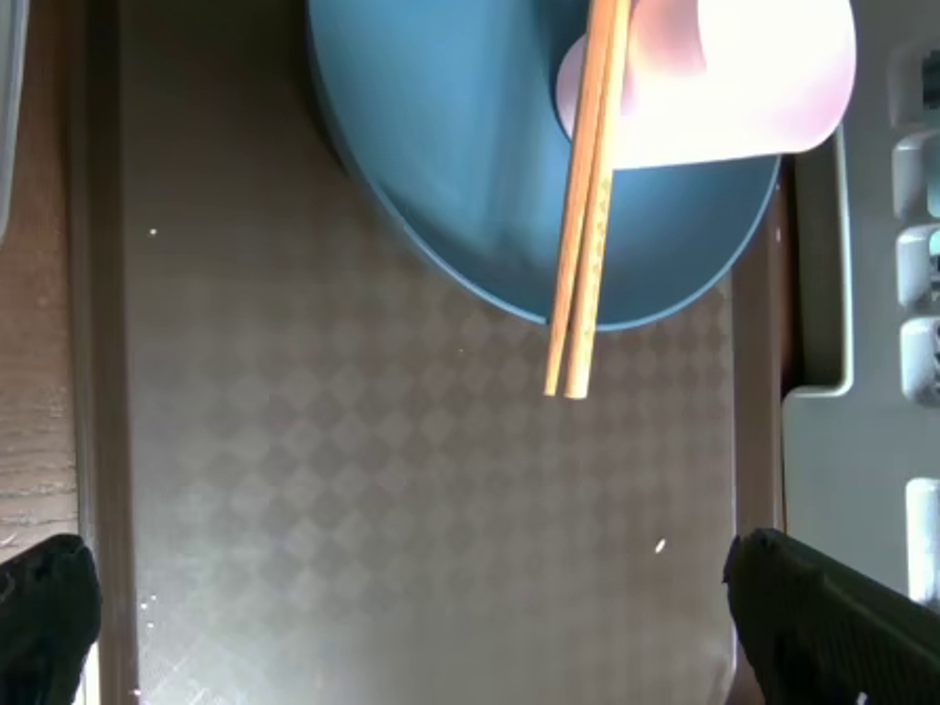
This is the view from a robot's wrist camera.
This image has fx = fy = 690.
left or right the light-blue bowl at (x=448, y=24):
right
end effector to the light-blue bowl at (x=448, y=24) axial (m):
0.212
